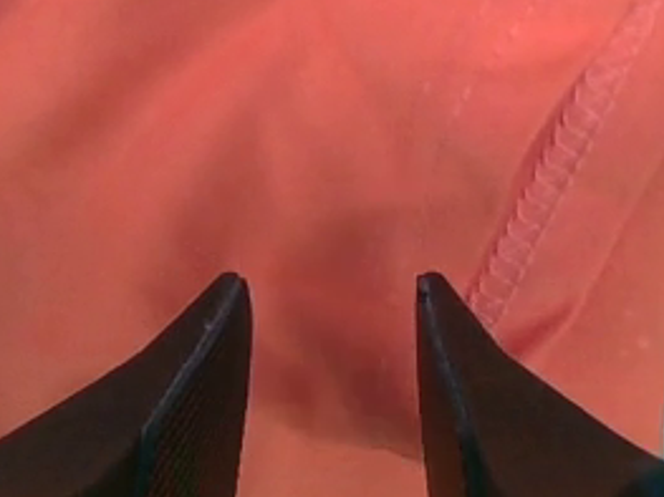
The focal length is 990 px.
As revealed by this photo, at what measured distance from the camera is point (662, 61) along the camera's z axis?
16.2 cm

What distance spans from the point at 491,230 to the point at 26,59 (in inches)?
3.41

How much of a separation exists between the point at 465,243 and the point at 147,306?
60 mm

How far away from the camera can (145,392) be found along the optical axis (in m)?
0.10

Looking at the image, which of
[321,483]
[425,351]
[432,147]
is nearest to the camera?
[425,351]

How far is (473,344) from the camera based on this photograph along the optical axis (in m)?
0.11

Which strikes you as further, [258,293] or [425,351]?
[258,293]

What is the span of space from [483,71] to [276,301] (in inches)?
2.19

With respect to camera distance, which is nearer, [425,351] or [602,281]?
[425,351]

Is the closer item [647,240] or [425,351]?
[425,351]

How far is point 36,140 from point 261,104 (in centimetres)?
4.1

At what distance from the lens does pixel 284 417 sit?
189 mm

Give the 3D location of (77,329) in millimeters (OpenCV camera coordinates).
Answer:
(-47, 15, 187)

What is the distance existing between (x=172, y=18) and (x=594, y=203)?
0.08 metres

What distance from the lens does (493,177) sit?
0.554 ft

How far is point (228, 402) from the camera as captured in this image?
5.01 inches

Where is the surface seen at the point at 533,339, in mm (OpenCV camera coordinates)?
(36, 16, 178)

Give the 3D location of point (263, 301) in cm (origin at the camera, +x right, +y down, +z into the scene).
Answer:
(-1.2, 0.9, 18.2)

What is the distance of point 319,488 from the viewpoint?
7.56 inches

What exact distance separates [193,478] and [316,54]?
8.8cm

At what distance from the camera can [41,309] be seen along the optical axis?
0.19 meters

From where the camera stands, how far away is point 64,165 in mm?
179

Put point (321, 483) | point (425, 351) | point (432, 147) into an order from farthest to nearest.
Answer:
1. point (321, 483)
2. point (432, 147)
3. point (425, 351)
